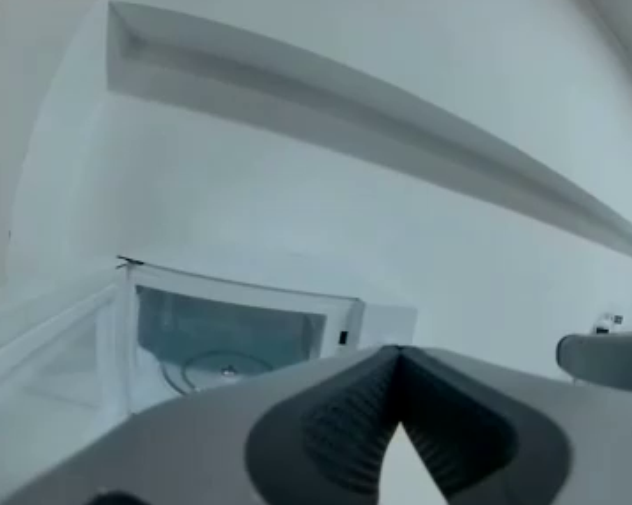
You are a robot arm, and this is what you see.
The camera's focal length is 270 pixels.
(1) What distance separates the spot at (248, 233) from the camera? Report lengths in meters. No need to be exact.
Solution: It's about 0.68m away.
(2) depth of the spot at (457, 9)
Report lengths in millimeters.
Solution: It's 533mm away.
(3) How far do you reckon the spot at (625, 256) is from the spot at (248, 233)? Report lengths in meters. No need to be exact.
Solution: Best guess: 2.44m.
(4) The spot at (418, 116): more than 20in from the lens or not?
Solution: Yes.
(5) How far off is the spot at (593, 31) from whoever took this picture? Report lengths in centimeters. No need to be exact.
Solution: I'd say 67cm.
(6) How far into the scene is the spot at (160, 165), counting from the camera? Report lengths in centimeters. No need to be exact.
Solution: Depth: 63cm.
